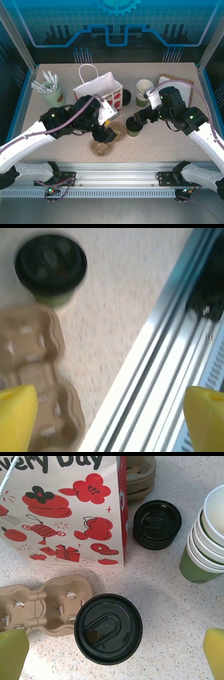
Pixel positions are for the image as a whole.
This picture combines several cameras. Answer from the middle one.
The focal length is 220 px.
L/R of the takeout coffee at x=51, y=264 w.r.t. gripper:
left
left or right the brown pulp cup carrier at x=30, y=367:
left
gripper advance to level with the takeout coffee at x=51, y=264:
7.7 inches
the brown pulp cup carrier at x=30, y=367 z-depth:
11.9 inches
